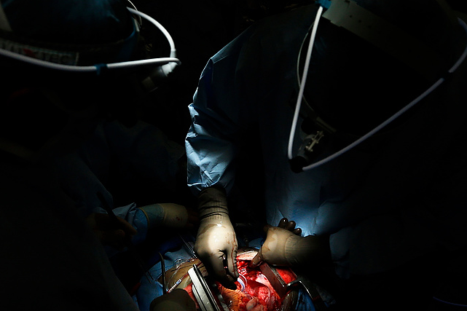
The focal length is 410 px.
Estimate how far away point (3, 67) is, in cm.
36.2
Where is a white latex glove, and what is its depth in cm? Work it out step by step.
Position in the image: (216, 237)
Edge pixels: (208, 187), (225, 286)
Size in the image = √((225 - 208)² + (286 - 187)²) = 100 px
Real size ≈ 17.0 cm
Distance from the camera = focal length × real size / size in the image = 410 × 17.0 / 100 = 69.7 cm
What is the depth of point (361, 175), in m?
0.599
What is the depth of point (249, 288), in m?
0.693
